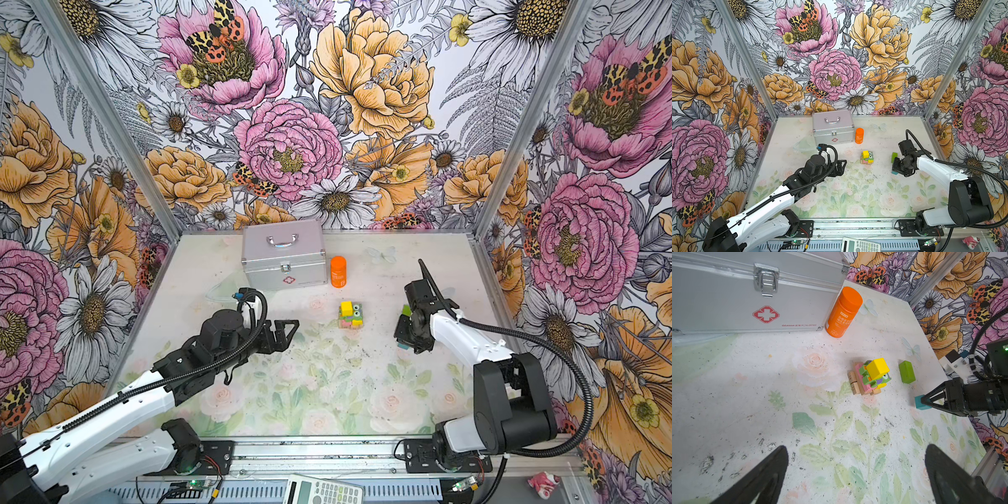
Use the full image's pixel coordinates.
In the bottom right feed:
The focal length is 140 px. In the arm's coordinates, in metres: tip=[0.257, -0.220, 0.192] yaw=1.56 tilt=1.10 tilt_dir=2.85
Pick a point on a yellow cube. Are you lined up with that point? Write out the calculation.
Yellow cube: at (877, 368)
Going straight down, the gripper lands at: (800, 463)
Error right in the picture ≈ 0.097 m
Error up in the picture ≈ 0.148 m
Picture right, in the arm's axes = (cos(yaw), sin(yaw)) = (cos(1.56), sin(1.56)) = (0.011, 1.000)
Picture up, in the arm's axes = (-sin(yaw), cos(yaw)) = (-1.000, 0.011)
Move = error right × picture right + error up × picture up = 0.097 × (0.011, 1.000) + 0.148 × (-1.000, 0.011) = (-0.147, 0.099) m
Target = tip + move = (0.257, -0.220) + (-0.147, 0.099) = (0.110, -0.121) m
Distance to move = √((-0.147)² + 0.099²) = 0.177 m
Lined up (within 0.02 m)? 0.177 ≥ 0.02, so no
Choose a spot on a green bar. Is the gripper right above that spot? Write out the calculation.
Green bar: at (907, 372)
Going straight down, the gripper lands at: (800, 463)
Error right in the picture ≈ 0.263 m
Error up in the picture ≈ 0.227 m
Picture right, in the arm's axes = (cos(yaw), sin(yaw)) = (cos(1.56), sin(1.56)) = (0.011, 1.000)
Picture up, in the arm's axes = (-sin(yaw), cos(yaw)) = (-1.000, 0.011)
Move = error right × picture right + error up × picture up = 0.263 × (0.011, 1.000) + 0.227 × (-1.000, 0.011) = (-0.224, 0.265) m
Target = tip + move = (0.257, -0.220) + (-0.224, 0.265) = (0.033, 0.045) m
Distance to move = √((-0.224)² + 0.265²) = 0.347 m
Lined up (within 0.02 m)? 0.347 ≥ 0.02, so no
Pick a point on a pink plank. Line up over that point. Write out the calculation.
Pink plank: at (860, 376)
Going straight down, the gripper lands at: (800, 463)
Error right in the picture ≈ 0.090 m
Error up in the picture ≈ 0.157 m
Picture right, in the arm's axes = (cos(yaw), sin(yaw)) = (cos(1.56), sin(1.56)) = (0.011, 1.000)
Picture up, in the arm's axes = (-sin(yaw), cos(yaw)) = (-1.000, 0.011)
Move = error right × picture right + error up × picture up = 0.090 × (0.011, 1.000) + 0.157 × (-1.000, 0.011) = (-0.156, 0.092) m
Target = tip + move = (0.257, -0.220) + (-0.156, 0.092) = (0.101, -0.128) m
Distance to move = √((-0.156)² + 0.092²) = 0.181 m
Lined up before moving (within 0.02 m)? 0.181 ≥ 0.02, so no
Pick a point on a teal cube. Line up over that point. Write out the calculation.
Teal cube: at (919, 402)
Going straight down, the gripper lands at: (800, 463)
Error right in the picture ≈ 0.283 m
Error up in the picture ≈ 0.137 m
Picture right, in the arm's axes = (cos(yaw), sin(yaw)) = (cos(1.56), sin(1.56)) = (0.011, 1.000)
Picture up, in the arm's axes = (-sin(yaw), cos(yaw)) = (-1.000, 0.011)
Move = error right × picture right + error up × picture up = 0.283 × (0.011, 1.000) + 0.137 × (-1.000, 0.011) = (-0.134, 0.285) m
Target = tip + move = (0.257, -0.220) + (-0.134, 0.285) = (0.123, 0.065) m
Distance to move = √((-0.134)² + 0.285²) = 0.315 m
Lined up before moving (within 0.02 m)? 0.315 ≥ 0.02, so no
